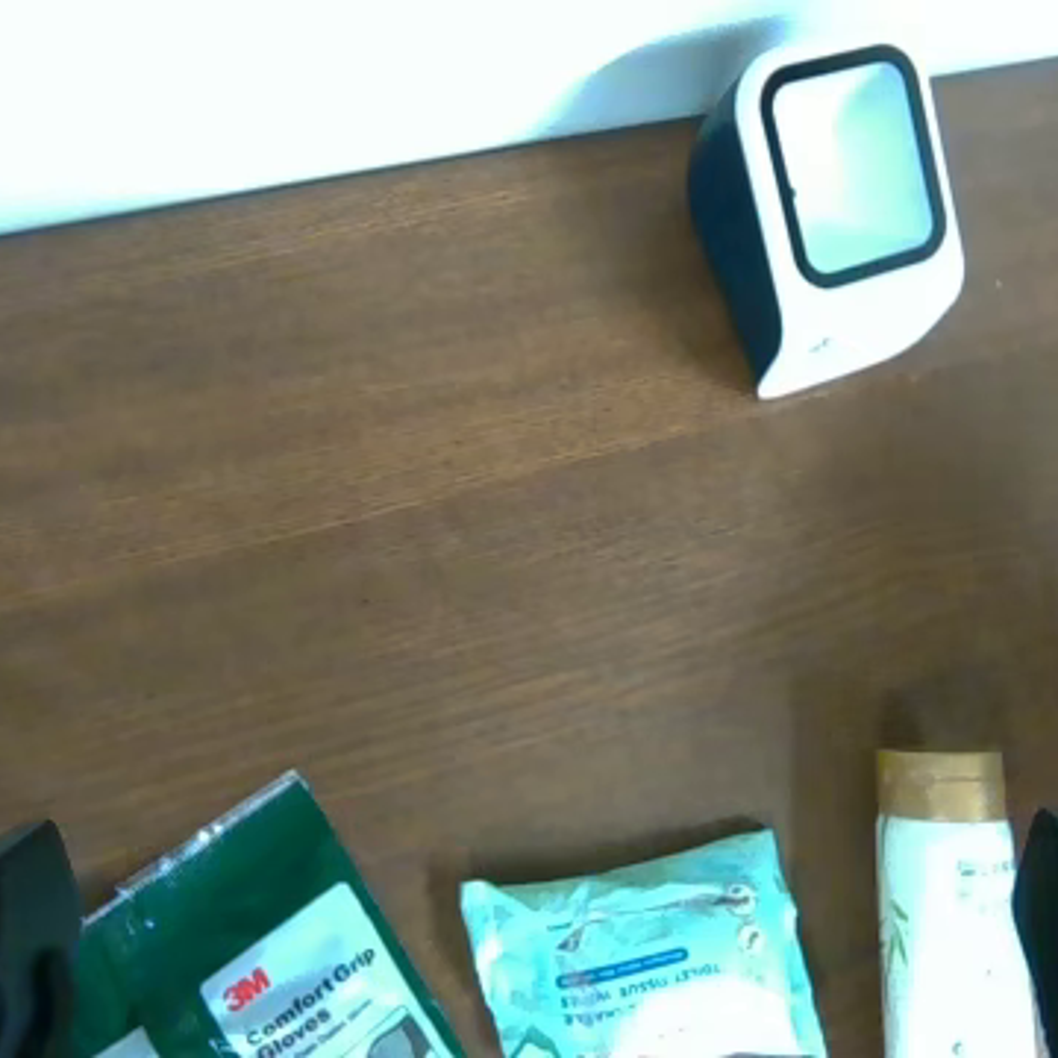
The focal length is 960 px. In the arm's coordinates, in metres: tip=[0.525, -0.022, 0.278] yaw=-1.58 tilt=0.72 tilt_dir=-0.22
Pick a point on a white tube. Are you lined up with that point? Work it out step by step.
White tube: pixel (956, 985)
Going straight down, the gripper lands at: (413, 789)
Gap right in the picture: about 0.203 m
Gap up in the picture: about -0.069 m
Picture right, in the arm's axes = (cos(yaw), sin(yaw)) = (cos(-1.58), sin(-1.58)) = (-0.009, -1.000)
Picture up, in the arm's axes = (-sin(yaw), cos(yaw)) = (1.000, -0.009)
Move = gap right * picture right + gap up * picture up = 0.203 * (-0.009, -1.000) + (-0.069) * (1.000, -0.009) = (-0.071, -0.202) m
New position = tip + move = (0.525, -0.022) + (-0.071, -0.202) = (0.454, -0.224) m
Distance to move = sqrt((-0.071)^2 + (-0.202)^2) = 0.214 m
Lined up (within 0.02 m)? 0.214 >= 0.02, so no
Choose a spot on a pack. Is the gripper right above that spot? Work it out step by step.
Pack: pixel (639, 959)
Going straight down, the gripper lands at: (413, 789)
Gap right in the picture: about 0.081 m
Gap up in the picture: about -0.057 m
Picture right, in the arm's axes = (cos(yaw), sin(yaw)) = (cos(-1.58), sin(-1.58)) = (-0.009, -1.000)
Picture up, in the arm's axes = (-sin(yaw), cos(yaw)) = (1.000, -0.009)
Move = gap right * picture right + gap up * picture up = 0.081 * (-0.009, -1.000) + (-0.057) * (1.000, -0.009) = (-0.058, -0.080) m
New position = tip + move = (0.525, -0.022) + (-0.058, -0.080) = (0.467, -0.102) m
Distance to move = sqrt((-0.058)^2 + (-0.080)^2) = 0.099 m
Lined up (within 0.02 m)? 0.099 >= 0.02, so no
